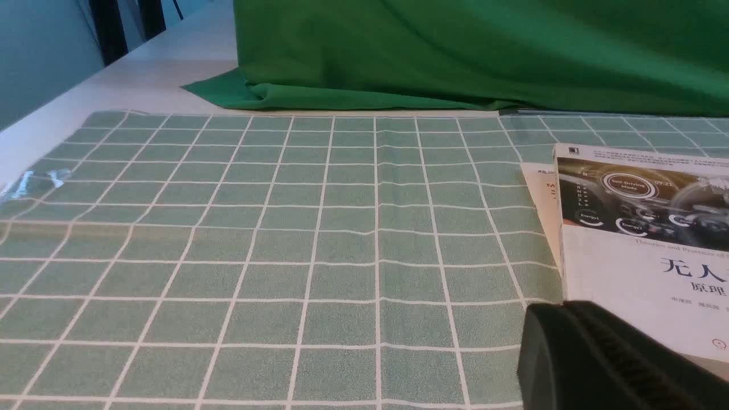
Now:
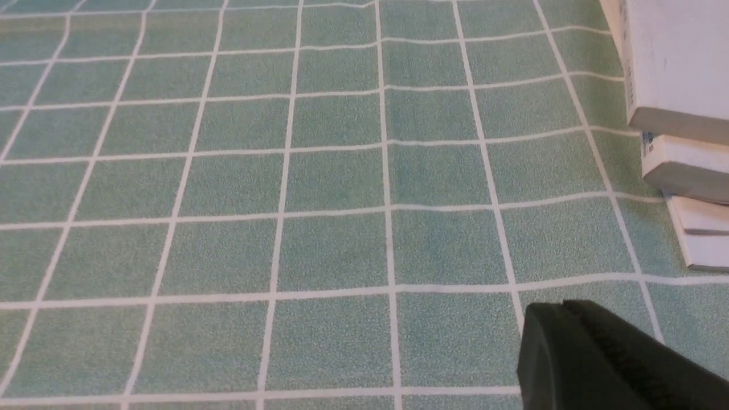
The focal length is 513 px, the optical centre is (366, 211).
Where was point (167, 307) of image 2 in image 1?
out of view
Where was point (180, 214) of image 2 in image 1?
[205, 396]
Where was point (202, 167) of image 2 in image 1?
[227, 357]
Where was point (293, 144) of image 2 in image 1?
[303, 342]
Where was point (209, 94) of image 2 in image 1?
[239, 297]
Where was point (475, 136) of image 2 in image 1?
[451, 345]
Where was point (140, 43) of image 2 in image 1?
[187, 253]
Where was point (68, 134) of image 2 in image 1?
[119, 323]
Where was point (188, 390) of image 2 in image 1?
out of view
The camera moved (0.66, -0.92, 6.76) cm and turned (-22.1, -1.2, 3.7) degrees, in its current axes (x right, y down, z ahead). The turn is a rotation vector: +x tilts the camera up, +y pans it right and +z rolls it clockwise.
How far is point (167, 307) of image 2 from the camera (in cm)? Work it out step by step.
In image 1: out of view, so can't triangulate
Depth by eye ≈ 21.1 cm
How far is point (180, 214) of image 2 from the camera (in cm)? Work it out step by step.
In image 1: (205, 396)
Lens distortion: small
Corrected for the turn = (205, 396) rotated by (22.1, 1.2, -3.7) degrees = (232, 199)
Parallax in x = 232 − 180 = 52 px
Pixels from centre = 232 − 366 = -134 px
Depth = (focal length × move right − pixels from centre × move ahead) ÷ parallax = (513 × 0.66 − (-134) × 6.76) ÷ 52 = (338.58 − (-905.84)) ÷ 52 = 1244.42 ÷ 52 = 23.9 cm
